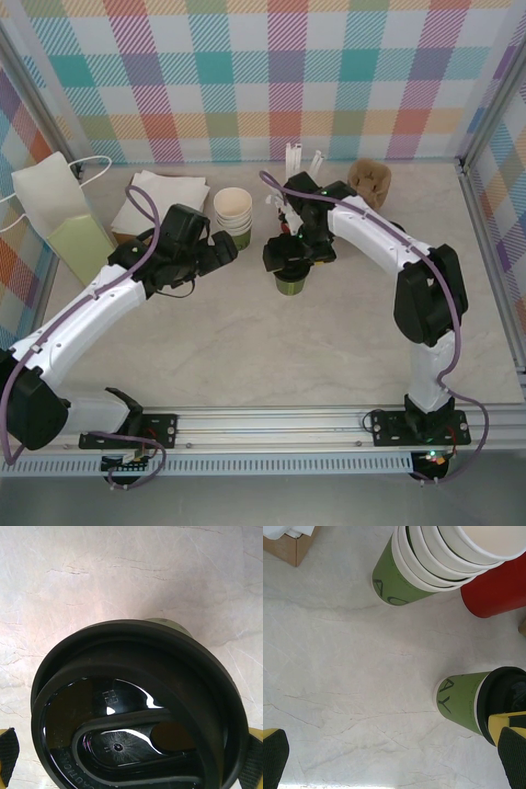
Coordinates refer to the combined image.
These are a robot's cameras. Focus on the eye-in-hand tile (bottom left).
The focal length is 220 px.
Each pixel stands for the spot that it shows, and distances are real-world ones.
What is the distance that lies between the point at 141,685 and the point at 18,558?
0.626 ft

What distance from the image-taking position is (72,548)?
0.575 feet

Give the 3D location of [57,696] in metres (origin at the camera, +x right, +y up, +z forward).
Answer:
(-0.027, -0.014, 0.077)

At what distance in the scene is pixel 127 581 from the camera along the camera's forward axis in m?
0.174

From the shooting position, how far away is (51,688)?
75mm

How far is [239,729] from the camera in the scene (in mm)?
78

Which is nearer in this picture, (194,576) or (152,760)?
(152,760)

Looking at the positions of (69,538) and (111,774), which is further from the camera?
(69,538)

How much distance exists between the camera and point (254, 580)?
0.155 m

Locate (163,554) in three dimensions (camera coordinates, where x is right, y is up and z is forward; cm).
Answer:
(2.3, 7.7, 16.2)

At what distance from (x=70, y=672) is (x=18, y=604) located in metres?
0.171

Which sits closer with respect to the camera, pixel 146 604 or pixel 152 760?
pixel 152 760

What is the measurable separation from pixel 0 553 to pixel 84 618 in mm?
99

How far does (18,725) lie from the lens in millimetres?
258

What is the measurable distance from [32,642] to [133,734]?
6.92 inches

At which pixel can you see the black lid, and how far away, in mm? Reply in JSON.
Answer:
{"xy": [136, 717], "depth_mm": 72}

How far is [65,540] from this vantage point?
6.87 inches

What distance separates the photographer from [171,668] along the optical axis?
2.70 inches
